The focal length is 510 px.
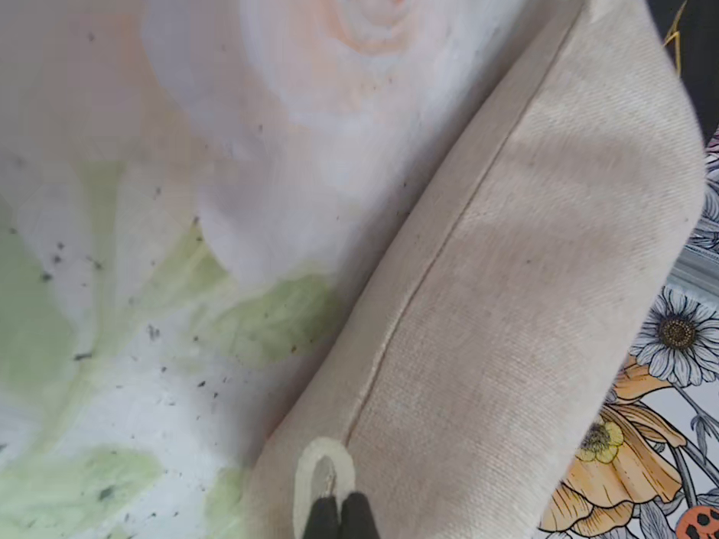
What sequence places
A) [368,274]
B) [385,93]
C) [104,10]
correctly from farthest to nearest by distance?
[368,274], [385,93], [104,10]

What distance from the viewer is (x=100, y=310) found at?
106 mm

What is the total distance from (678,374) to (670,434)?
0.073 meters

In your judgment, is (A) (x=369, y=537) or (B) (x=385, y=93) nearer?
(A) (x=369, y=537)

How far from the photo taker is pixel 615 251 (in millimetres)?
158

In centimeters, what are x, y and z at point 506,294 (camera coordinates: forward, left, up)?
(15.5, -4.3, -0.7)

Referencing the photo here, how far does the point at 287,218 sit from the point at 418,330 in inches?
2.00

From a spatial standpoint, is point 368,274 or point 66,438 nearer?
point 66,438

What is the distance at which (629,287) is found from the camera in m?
0.160

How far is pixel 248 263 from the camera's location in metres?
0.131

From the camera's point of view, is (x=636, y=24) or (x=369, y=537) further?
(x=636, y=24)

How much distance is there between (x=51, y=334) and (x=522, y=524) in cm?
13.4

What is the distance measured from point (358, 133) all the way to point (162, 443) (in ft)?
0.307

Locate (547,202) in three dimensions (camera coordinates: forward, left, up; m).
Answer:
(0.157, -0.056, 0.019)

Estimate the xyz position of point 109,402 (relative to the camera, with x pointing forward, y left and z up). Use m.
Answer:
(0.118, 0.058, -0.028)

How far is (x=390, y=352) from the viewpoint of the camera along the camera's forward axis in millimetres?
154

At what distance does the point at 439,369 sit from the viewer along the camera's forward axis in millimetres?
154

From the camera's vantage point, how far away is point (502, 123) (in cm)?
15.9

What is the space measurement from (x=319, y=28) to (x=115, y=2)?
0.046 metres

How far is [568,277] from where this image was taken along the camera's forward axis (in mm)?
157

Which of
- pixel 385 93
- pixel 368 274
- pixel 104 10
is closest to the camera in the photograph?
pixel 104 10

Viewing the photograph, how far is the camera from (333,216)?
0.148 meters

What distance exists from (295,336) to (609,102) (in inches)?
4.68
